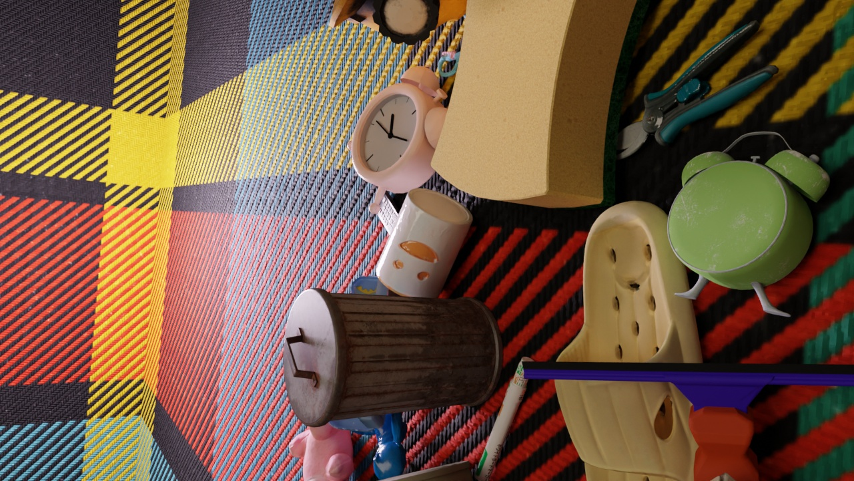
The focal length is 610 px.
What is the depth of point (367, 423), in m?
0.720
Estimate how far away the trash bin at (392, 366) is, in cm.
63.2
